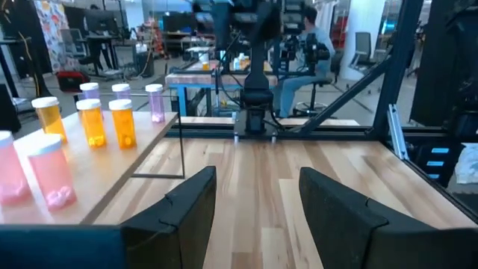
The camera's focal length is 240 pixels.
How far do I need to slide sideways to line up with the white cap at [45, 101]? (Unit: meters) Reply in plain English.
The sideways correction needed to align the end effector with the white cap at [45, 101] is 0.267 meters left.
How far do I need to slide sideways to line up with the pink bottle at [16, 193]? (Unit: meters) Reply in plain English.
The sideways correction needed to align the end effector with the pink bottle at [16, 193] is 0.219 meters left.
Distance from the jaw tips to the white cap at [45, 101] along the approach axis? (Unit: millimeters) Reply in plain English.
The approach depth from the fingertips to the white cap at [45, 101] is about 214 millimeters.
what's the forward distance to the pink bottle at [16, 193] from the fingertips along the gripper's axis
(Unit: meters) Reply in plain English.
Depth-wise, along the approach, the pink bottle at [16, 193] lies in front of the fingers by 0.093 meters.
